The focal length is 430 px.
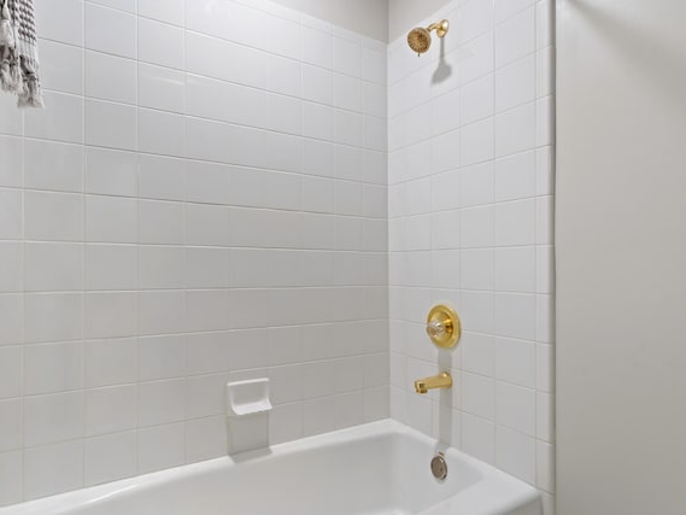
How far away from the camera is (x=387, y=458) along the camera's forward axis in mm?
1779

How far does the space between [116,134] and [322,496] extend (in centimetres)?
149

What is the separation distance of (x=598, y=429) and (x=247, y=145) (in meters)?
1.45

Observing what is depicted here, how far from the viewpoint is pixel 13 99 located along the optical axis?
3.97ft

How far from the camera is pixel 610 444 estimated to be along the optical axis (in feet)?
3.82

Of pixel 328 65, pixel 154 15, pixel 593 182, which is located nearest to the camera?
pixel 593 182

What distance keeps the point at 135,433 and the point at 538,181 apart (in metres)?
1.51

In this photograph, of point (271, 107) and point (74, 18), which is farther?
point (271, 107)

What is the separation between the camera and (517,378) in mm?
1382

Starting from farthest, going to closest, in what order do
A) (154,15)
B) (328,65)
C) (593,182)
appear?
(328,65) → (154,15) → (593,182)

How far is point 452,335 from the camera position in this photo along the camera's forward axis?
1596mm

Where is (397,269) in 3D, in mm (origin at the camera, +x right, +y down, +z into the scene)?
(239, 54, 1896)

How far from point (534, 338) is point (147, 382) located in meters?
1.25

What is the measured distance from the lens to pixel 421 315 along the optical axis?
177 centimetres

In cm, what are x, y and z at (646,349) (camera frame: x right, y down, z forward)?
(76, 23, 109)

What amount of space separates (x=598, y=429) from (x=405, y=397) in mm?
797

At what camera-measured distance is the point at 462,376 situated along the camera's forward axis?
1.57m

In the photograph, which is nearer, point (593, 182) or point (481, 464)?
point (593, 182)

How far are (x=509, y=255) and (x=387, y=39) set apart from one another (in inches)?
46.4

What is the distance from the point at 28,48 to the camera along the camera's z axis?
84cm

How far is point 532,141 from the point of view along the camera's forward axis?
135 centimetres

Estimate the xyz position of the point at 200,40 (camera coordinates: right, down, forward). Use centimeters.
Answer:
(-51, -77, 150)
